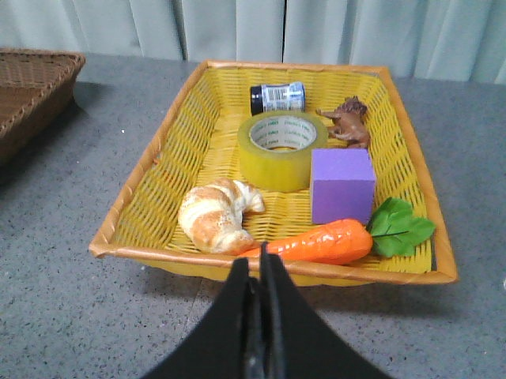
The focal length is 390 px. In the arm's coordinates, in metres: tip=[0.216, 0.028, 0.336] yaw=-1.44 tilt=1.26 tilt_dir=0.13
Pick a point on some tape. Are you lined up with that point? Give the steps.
Tape: at (277, 140)
Where the gripper would land if lowered vertically: below the image
Gap right in the image ≈ 0.026 m
Gap up in the image ≈ 0.370 m
Image right, in the arm's axes = (cos(yaw), sin(yaw)) = (cos(-1.44), sin(-1.44)) = (0.130, -0.991)
Image up, in the arm's axes = (-sin(yaw), cos(yaw)) = (0.991, 0.130)
Move = gap right × image right + gap up × image up = 0.026 × (0.130, -0.991) + 0.370 × (0.991, 0.130) = (0.370, 0.022) m
Target = tip + move = (0.216, 0.028) + (0.370, 0.022) = (0.586, 0.050) m
Length of the move = √(0.370² + 0.022²) = 0.371 m
Lined up (within 0.02 m)? 0.371 ≥ 0.02, so no
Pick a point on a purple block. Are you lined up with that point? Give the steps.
Purple block: at (343, 178)
Where the gripper would land if lowered vertically: below the image
Gap right in the image ≈ 0.083 m
Gap up in the image ≈ 0.228 m
Image right, in the arm's axes = (cos(yaw), sin(yaw)) = (cos(-1.44), sin(-1.44)) = (0.130, -0.991)
Image up, in the arm's axes = (-sin(yaw), cos(yaw)) = (0.991, 0.130)
Move = gap right × image right + gap up × image up = 0.083 × (0.130, -0.991) + 0.228 × (0.991, 0.130) = (0.237, -0.053) m
Target = tip + move = (0.216, 0.028) + (0.237, -0.053) = (0.453, -0.025) m
Length of the move = √(0.237² + (-0.053)²) = 0.243 m
Lined up (within 0.02 m)? 0.243 ≥ 0.02, so no
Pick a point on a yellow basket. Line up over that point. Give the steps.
Yellow basket: at (192, 150)
Where the gripper would land if lowered vertically: below the image
Gap right in the image ≈ -0.083 m
Gap up in the image ≈ 0.347 m
Image right, in the arm's axes = (cos(yaw), sin(yaw)) = (cos(-1.44), sin(-1.44)) = (0.130, -0.991)
Image up, in the arm's axes = (-sin(yaw), cos(yaw)) = (0.991, 0.130)
Move = gap right × image right + gap up × image up = -0.083 × (0.130, -0.991) + 0.347 × (0.991, 0.130) = (0.333, 0.127) m
Target = tip + move = (0.216, 0.028) + (0.333, 0.127) = (0.549, 0.155) m
Length of the move = √(0.333² + 0.127²) = 0.356 m
Already lined up (within 0.02 m)? 0.356 ≥ 0.02, so no
